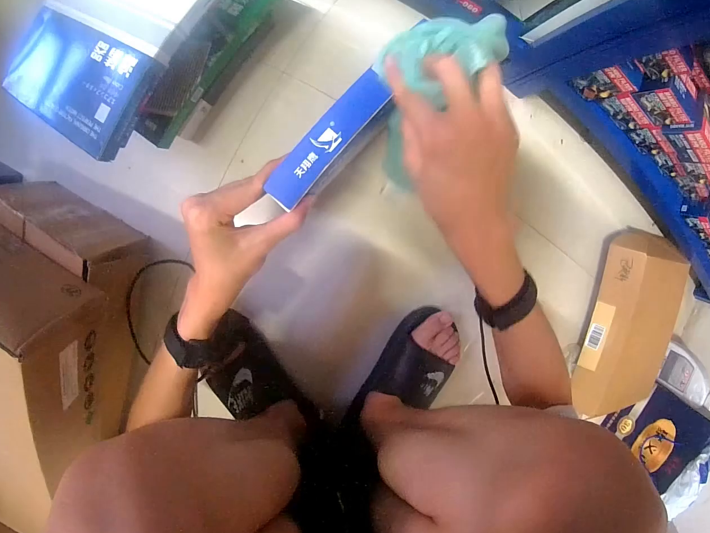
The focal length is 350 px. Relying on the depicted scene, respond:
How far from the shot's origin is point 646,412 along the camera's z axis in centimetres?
57.1

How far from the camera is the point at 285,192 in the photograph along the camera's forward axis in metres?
0.27

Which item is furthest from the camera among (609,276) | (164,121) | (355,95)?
(609,276)

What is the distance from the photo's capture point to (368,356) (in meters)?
0.55

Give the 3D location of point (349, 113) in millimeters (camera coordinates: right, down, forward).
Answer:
(-5, -122, 259)

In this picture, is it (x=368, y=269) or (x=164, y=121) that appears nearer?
(x=164, y=121)

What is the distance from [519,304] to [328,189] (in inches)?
12.26

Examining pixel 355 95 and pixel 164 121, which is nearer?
pixel 355 95

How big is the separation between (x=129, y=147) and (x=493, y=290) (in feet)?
1.83

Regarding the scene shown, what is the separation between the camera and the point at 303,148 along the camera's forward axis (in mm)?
261

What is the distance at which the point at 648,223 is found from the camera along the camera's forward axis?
560mm

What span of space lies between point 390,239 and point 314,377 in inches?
10.00

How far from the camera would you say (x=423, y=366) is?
19.95 inches

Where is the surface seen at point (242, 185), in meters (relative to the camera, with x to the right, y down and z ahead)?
(-0.089, -0.063, 0.258)

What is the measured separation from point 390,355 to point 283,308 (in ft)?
0.60

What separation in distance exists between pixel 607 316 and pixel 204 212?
26.55 inches

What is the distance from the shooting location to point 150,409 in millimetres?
305

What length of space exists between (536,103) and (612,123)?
14.1 cm

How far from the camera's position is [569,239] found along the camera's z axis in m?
0.55

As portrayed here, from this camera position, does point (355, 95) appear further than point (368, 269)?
No

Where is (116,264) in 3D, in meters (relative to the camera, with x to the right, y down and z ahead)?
(-0.330, -0.001, 0.395)

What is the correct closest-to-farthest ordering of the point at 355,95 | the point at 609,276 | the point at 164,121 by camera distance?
the point at 355,95, the point at 164,121, the point at 609,276

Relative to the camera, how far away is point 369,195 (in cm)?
50.3
